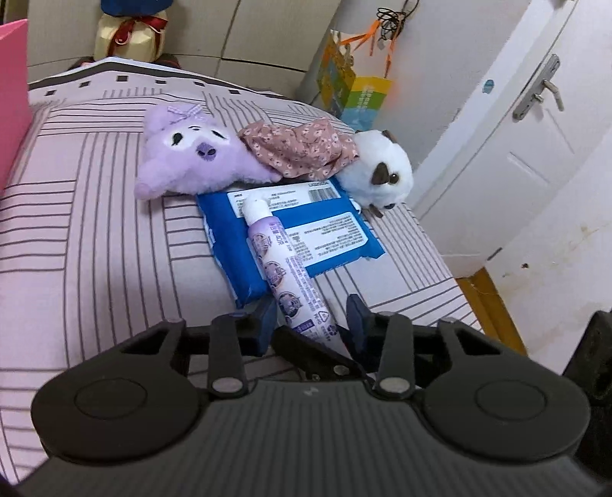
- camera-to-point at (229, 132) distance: 206 mm
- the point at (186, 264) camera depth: 165 mm
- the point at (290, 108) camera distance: 380 mm
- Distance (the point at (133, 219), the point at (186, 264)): 51 mm
